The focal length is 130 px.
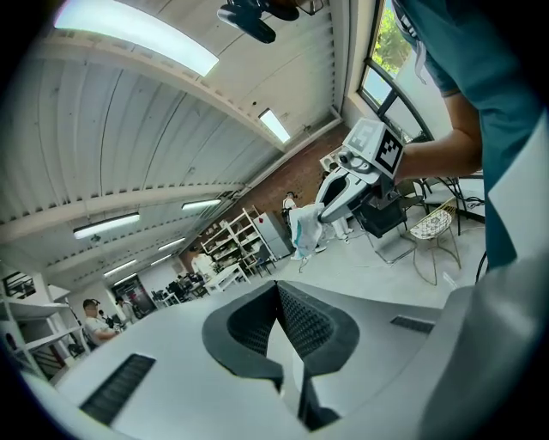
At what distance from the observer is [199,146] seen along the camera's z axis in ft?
6.21

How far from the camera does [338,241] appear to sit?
2934mm

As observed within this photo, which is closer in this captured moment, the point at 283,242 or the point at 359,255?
the point at 359,255

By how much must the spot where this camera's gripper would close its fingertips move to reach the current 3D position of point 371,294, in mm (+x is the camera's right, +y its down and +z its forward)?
(1093, 823, 1049)

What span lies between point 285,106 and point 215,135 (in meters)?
1.45

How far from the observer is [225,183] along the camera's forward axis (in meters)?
3.79

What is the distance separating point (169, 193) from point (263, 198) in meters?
2.90

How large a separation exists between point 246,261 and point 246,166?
10.503 feet

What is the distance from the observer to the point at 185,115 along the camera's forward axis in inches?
48.16

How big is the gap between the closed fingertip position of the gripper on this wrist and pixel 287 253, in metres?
4.14

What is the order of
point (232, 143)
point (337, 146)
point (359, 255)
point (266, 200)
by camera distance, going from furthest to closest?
point (266, 200), point (337, 146), point (232, 143), point (359, 255)

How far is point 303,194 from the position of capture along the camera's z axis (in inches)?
158.17

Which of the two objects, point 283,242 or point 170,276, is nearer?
point 283,242

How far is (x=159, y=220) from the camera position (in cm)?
305.4

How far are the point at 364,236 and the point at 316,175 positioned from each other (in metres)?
2.26

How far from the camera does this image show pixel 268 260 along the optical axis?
14.322 ft

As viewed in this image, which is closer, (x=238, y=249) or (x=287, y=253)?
(x=287, y=253)

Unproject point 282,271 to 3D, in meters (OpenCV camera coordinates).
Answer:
(0.199, 1.392, 3.243)

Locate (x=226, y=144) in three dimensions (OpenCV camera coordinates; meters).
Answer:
(-0.968, -1.449, 2.274)

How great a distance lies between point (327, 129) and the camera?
3157 mm

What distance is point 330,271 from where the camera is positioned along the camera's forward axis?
6.854 feet

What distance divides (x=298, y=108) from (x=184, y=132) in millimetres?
2318

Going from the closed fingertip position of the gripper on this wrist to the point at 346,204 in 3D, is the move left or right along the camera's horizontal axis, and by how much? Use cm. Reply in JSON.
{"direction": "right", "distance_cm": 10.8}

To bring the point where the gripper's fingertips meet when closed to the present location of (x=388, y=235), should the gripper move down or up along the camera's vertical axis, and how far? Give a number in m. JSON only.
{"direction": "down", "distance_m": 0.261}

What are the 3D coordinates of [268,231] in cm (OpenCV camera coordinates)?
(-22.1, 43.1, 408.1)

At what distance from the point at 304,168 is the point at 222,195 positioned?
9.515 feet

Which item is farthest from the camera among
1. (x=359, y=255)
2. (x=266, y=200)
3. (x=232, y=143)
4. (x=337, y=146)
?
(x=266, y=200)
